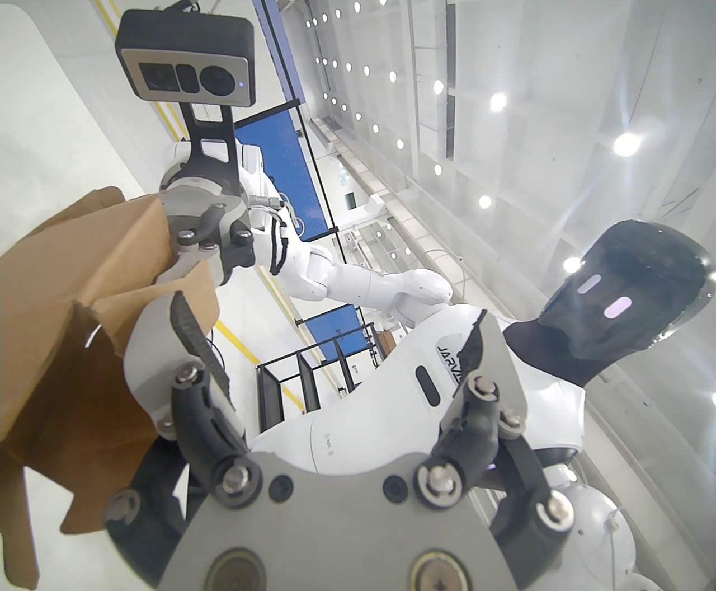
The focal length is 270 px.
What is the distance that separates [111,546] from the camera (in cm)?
24.3

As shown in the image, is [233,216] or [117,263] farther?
[233,216]

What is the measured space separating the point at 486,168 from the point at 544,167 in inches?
36.81

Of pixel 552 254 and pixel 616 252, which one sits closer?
pixel 616 252

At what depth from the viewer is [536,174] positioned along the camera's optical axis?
10.862 ft

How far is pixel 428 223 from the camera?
5.84 metres

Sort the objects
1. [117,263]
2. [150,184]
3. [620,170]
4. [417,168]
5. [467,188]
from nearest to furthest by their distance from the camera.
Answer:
1. [117,263]
2. [150,184]
3. [620,170]
4. [467,188]
5. [417,168]

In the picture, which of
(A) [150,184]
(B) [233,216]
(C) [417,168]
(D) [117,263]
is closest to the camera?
(D) [117,263]

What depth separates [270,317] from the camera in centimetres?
319.7

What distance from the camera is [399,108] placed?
201.91 inches

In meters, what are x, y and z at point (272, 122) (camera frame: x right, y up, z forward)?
(-0.649, 1.666, 2.450)

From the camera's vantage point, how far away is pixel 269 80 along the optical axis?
233.1 centimetres

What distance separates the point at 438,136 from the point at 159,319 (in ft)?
18.52

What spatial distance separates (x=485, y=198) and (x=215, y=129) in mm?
4903

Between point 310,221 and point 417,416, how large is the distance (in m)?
2.89

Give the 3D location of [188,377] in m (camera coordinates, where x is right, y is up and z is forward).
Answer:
(-0.044, -0.022, 0.076)

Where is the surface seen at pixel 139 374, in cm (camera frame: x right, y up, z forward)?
(-5.9, -2.1, 7.5)

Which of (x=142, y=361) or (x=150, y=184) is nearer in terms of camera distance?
(x=142, y=361)

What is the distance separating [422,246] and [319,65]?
15.501 ft

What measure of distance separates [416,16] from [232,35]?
5.70 meters

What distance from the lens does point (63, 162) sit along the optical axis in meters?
0.35

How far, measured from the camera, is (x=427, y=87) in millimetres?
4326

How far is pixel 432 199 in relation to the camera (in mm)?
5363
